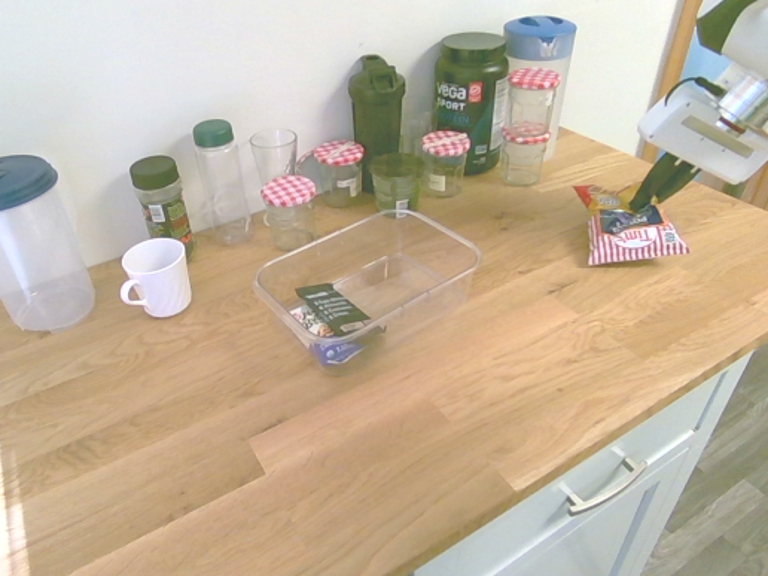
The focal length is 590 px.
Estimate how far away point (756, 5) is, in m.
0.601
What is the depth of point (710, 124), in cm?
77.4
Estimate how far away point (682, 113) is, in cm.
75.7
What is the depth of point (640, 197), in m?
0.862
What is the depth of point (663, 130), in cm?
77.1
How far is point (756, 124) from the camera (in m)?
0.747
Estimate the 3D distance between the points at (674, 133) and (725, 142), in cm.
8.1
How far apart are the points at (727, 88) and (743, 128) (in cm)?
5.9
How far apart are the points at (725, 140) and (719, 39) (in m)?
0.184
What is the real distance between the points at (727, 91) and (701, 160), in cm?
9.6
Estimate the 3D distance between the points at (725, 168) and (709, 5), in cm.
25.7
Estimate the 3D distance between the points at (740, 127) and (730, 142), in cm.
3.5
